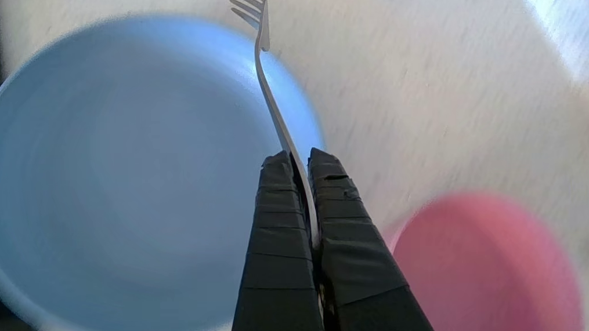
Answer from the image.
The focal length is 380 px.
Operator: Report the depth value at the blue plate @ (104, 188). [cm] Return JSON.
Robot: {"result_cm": 22.4}
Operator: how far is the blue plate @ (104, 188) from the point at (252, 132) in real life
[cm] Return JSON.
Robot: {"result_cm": 10.0}
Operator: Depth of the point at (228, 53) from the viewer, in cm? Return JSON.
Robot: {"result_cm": 25.6}
